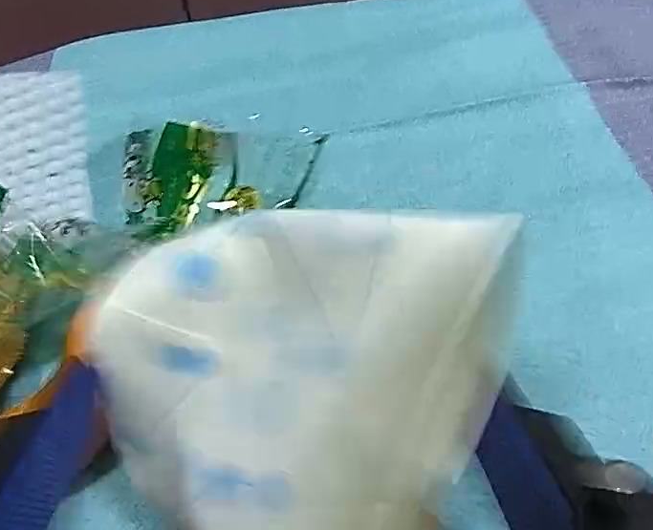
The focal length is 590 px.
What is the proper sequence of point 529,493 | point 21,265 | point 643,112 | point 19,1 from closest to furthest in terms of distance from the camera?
1. point 529,493
2. point 21,265
3. point 643,112
4. point 19,1

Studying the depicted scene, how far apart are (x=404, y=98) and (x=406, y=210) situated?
0.195 feet

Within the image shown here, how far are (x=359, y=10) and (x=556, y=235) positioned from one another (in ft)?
0.540

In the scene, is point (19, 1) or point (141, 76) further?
point (19, 1)

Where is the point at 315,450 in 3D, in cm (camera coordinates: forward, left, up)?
(8.7, 0.1, -2.9)

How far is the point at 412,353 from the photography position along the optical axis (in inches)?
3.52

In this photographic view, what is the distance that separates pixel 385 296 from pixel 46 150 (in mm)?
131

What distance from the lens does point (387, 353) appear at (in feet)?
0.294

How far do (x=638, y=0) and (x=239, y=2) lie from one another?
1.298 feet

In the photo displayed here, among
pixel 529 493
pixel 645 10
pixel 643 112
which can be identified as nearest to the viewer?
pixel 529 493

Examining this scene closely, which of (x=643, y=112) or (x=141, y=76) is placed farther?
(x=141, y=76)

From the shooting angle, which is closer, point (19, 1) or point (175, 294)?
point (175, 294)

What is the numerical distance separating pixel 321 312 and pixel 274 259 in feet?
0.042

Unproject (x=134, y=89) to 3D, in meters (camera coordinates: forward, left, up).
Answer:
(0.249, 0.087, 0.080)

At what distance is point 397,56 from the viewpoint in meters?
0.235

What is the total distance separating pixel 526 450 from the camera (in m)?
0.086

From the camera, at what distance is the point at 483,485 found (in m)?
0.122

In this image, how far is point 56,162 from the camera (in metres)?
0.171

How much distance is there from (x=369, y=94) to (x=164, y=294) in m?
0.147

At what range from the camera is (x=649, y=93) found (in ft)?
0.655

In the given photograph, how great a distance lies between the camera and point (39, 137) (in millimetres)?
169

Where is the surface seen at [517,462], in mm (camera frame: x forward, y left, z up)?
(89, -31, -32)

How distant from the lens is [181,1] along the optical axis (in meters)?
0.509
